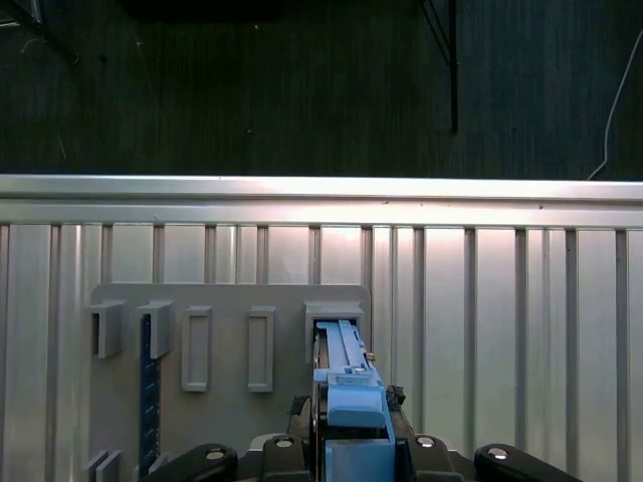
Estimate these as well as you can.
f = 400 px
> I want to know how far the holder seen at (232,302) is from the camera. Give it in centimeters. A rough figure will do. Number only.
29
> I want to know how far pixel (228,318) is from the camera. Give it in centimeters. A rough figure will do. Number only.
29
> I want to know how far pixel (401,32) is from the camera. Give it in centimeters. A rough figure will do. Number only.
114
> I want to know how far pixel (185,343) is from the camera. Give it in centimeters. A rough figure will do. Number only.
28
